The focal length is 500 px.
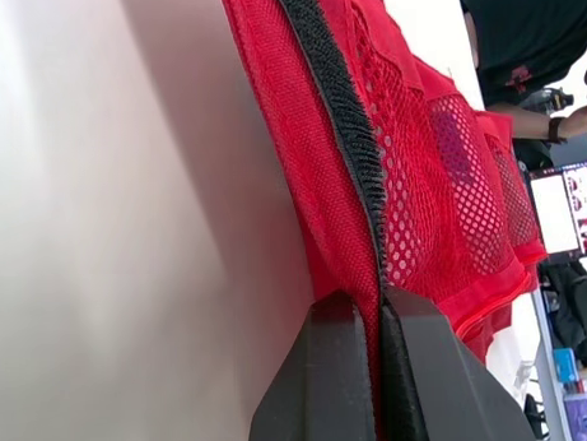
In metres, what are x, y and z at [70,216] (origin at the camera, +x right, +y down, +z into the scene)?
(-0.038, -0.001, 0.088)

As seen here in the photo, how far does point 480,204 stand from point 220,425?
0.135m

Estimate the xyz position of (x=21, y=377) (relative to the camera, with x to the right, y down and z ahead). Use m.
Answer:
(-0.041, 0.024, 0.075)

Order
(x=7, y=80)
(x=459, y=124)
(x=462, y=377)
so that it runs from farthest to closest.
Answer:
(x=459, y=124), (x=7, y=80), (x=462, y=377)

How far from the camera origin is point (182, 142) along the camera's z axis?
0.115 metres

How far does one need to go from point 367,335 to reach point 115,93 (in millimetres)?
70

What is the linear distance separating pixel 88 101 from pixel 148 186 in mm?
19

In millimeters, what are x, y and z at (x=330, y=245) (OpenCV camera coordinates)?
(7, 5, 89)

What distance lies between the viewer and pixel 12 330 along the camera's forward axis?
76 mm

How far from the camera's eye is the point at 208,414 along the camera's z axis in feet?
0.327

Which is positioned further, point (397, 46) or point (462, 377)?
point (397, 46)

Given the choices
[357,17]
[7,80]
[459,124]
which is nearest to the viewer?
[7,80]

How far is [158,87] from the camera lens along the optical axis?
4.49 inches

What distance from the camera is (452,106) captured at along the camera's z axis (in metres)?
0.201

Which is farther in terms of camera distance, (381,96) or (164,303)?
(381,96)

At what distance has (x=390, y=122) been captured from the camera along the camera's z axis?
0.457 ft

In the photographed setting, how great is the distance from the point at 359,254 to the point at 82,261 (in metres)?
0.048

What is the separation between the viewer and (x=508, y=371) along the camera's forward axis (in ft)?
1.194

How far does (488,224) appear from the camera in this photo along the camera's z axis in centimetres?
19.2

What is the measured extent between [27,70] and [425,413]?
0.086 m

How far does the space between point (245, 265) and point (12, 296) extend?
2.12 inches

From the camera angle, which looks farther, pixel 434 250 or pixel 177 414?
pixel 434 250

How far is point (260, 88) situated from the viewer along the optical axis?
9.7 centimetres
